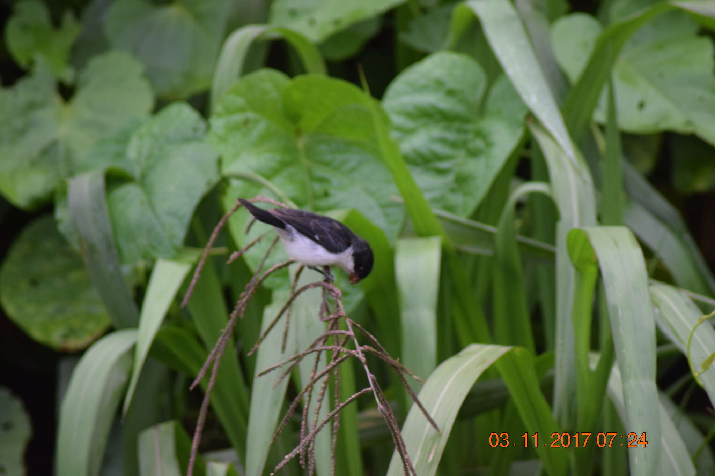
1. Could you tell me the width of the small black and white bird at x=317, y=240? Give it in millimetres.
It's about 32 mm across.
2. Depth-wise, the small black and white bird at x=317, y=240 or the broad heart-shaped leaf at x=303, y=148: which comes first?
Pretty sure it's the small black and white bird.
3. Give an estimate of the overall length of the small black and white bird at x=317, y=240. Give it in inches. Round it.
4 in end to end.
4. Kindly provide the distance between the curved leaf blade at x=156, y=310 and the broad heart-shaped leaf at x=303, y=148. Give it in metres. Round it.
Best guess: 0.19 m.
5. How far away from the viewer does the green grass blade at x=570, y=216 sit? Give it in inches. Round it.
It's 23 in away.
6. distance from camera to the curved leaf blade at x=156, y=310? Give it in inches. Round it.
That's 22 in.
